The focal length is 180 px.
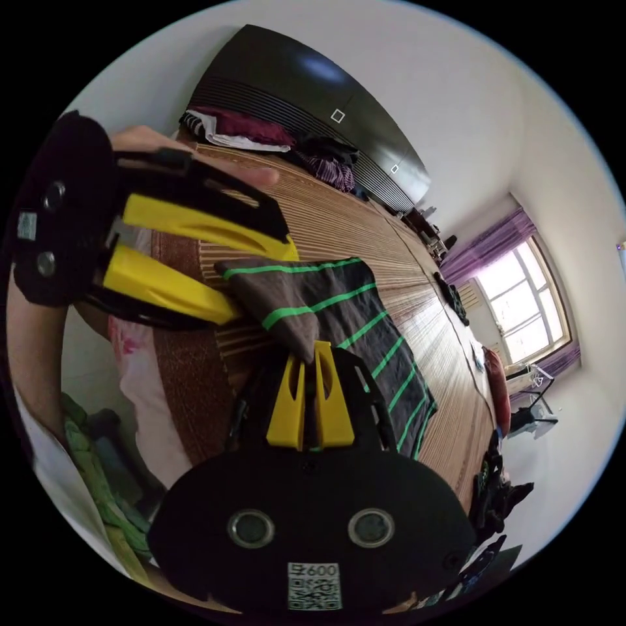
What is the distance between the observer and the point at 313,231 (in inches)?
15.65

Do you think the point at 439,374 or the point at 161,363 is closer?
the point at 161,363

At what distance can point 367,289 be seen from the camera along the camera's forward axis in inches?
15.03

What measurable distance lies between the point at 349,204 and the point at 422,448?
33.66 inches

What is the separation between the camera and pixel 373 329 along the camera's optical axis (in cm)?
33.9

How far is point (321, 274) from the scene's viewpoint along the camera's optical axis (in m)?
0.321

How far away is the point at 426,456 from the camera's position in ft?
0.921

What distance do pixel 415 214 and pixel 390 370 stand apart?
2448mm

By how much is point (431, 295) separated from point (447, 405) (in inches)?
21.44

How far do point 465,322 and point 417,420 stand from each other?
1.383m

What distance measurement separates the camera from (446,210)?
7.035 feet

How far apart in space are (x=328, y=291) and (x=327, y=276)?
0.034m

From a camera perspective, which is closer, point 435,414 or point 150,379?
point 150,379

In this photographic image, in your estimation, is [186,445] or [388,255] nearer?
[186,445]

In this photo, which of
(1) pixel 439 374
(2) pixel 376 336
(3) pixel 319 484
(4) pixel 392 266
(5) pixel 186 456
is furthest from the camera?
(4) pixel 392 266

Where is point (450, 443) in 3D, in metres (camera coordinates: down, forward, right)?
(0.352, 0.363, 0.403)

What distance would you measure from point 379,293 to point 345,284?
15.2cm

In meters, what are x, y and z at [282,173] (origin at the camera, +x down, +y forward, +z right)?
(-0.455, 0.459, -0.089)

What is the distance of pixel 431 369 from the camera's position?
448 millimetres

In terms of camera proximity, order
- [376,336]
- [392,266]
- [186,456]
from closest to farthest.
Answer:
[186,456] → [376,336] → [392,266]

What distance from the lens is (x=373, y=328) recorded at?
0.341m

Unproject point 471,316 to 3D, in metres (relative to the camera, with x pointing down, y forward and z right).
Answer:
(-0.097, 3.175, 3.582)

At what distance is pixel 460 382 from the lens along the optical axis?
0.573 meters
